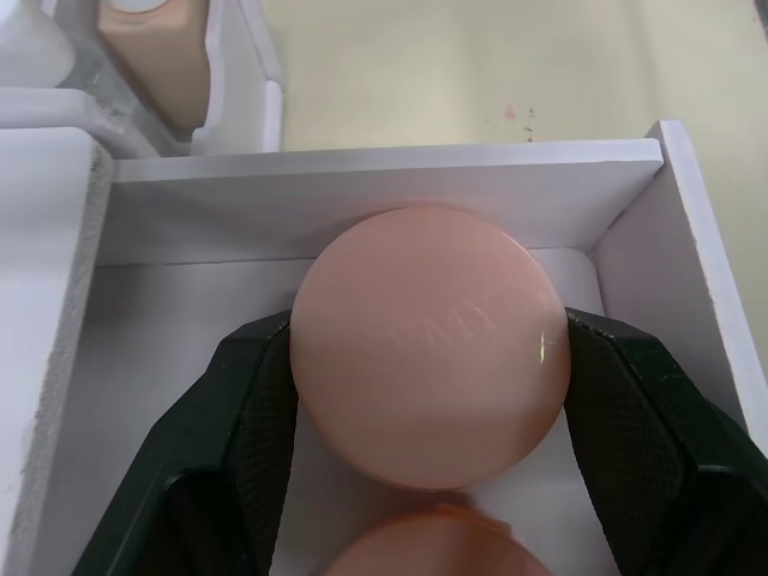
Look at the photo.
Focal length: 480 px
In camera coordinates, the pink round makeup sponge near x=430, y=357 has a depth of 86 mm.
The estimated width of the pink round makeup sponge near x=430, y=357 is 53 mm.
